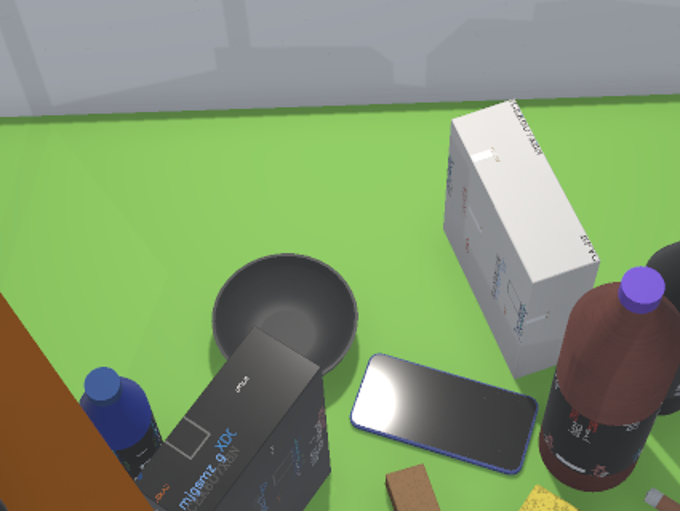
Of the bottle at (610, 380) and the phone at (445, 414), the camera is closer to the bottle.
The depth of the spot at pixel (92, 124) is 148.8 centimeters.
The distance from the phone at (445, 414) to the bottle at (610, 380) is 26.0 centimeters.
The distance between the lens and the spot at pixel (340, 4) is 134.4 centimeters.
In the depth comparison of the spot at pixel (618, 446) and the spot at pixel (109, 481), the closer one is the spot at pixel (109, 481).
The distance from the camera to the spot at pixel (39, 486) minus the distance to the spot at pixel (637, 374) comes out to -41.2 centimeters.
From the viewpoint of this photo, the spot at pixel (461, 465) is 129.6 centimeters away.
